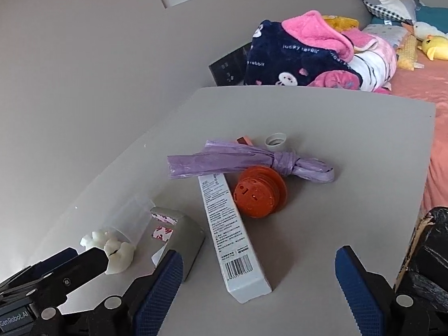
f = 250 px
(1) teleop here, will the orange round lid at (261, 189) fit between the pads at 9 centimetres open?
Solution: yes
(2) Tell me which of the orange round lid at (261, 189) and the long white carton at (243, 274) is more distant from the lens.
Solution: the orange round lid
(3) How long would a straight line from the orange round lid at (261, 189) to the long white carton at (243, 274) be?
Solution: 7 centimetres
